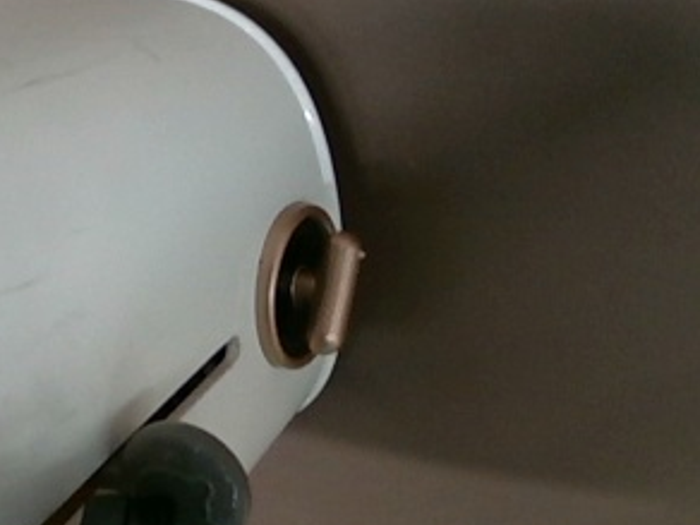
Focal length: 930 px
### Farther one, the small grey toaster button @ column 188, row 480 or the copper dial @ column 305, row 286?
The copper dial, I'd say.

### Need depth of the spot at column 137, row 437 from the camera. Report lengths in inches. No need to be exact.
6 in or so.

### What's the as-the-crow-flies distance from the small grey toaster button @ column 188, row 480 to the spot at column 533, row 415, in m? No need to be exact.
Estimated: 0.13 m.

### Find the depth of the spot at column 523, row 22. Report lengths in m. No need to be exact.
Maybe 0.22 m.

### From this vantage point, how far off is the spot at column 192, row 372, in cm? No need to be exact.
The spot at column 192, row 372 sits about 18 cm away.

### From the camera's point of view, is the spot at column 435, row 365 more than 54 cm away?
Nope

